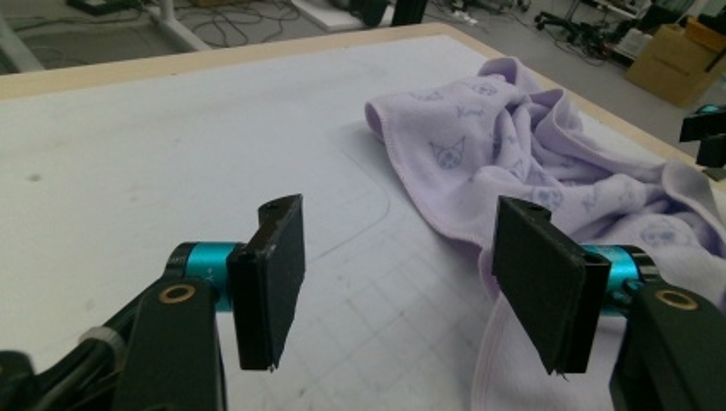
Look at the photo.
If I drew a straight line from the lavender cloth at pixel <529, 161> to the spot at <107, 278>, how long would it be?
29.6 cm

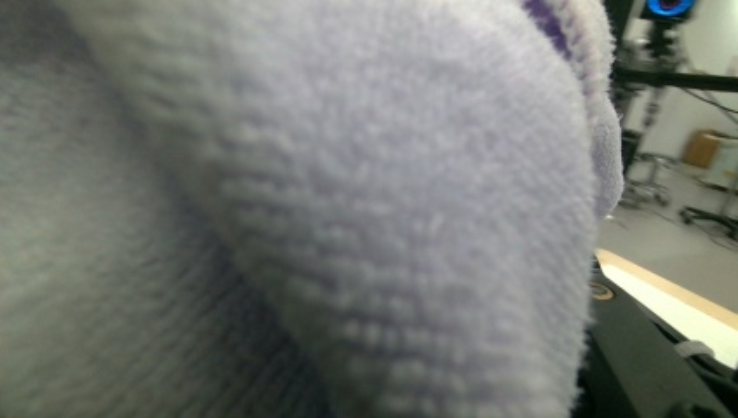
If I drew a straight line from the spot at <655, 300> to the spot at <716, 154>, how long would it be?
448.2 cm

